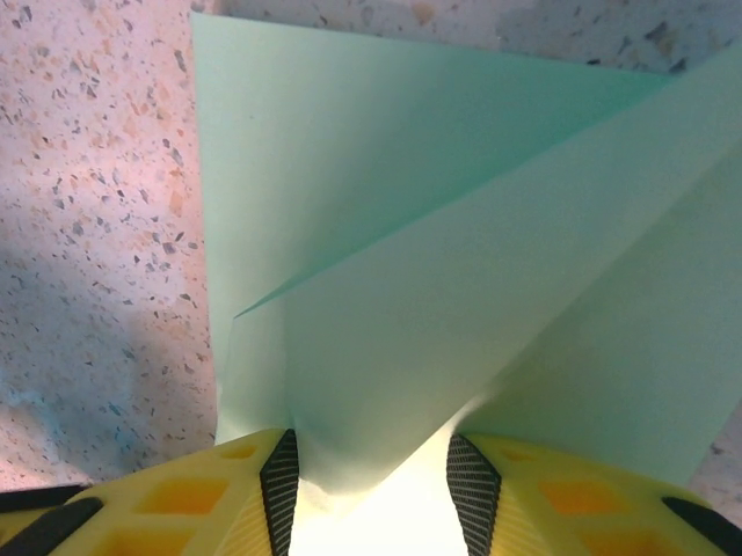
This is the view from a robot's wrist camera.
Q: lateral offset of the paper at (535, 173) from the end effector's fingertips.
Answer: right: 2.2 cm
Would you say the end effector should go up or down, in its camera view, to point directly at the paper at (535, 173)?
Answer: up
